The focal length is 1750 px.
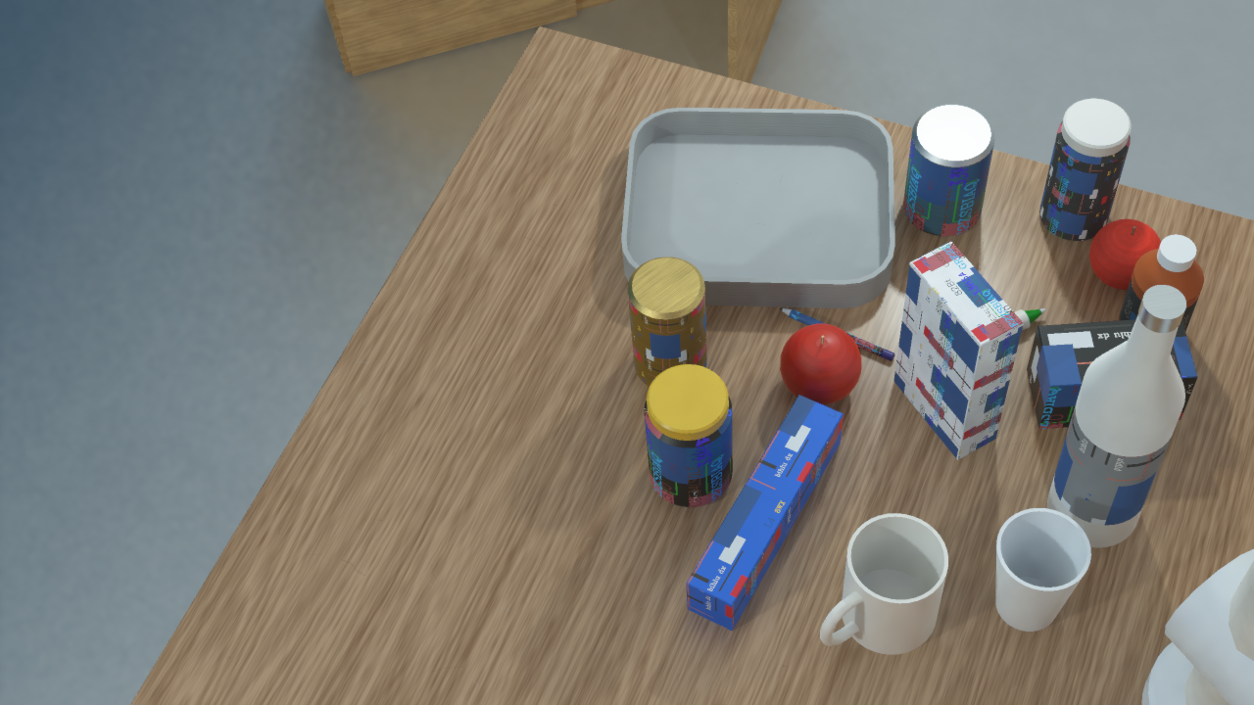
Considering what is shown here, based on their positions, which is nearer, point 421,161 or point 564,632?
point 564,632

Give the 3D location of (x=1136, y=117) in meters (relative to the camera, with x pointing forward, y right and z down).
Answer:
(2.775, 0.811, -0.375)

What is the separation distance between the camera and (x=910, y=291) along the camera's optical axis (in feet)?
4.718

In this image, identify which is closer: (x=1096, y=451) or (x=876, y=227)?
(x=1096, y=451)

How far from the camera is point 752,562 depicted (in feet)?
4.635

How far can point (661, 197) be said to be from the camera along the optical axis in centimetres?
168.9

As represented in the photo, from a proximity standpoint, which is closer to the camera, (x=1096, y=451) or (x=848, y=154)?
(x=1096, y=451)

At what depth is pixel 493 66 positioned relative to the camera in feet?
9.548

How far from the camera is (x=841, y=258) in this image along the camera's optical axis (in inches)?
64.42

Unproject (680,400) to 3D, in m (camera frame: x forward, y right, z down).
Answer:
(1.414, 0.043, 0.039)

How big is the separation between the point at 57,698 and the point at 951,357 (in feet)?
4.689

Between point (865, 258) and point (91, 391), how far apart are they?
55.18 inches

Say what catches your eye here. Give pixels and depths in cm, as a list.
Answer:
- mug [892, 573]: 145.2 cm
- tray [764, 204]: 167.7 cm

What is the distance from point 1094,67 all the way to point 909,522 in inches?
65.52

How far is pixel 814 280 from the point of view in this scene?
1.581 meters

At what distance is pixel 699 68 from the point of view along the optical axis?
9.459 feet

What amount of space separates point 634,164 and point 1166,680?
2.252ft

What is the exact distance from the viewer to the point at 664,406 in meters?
1.411
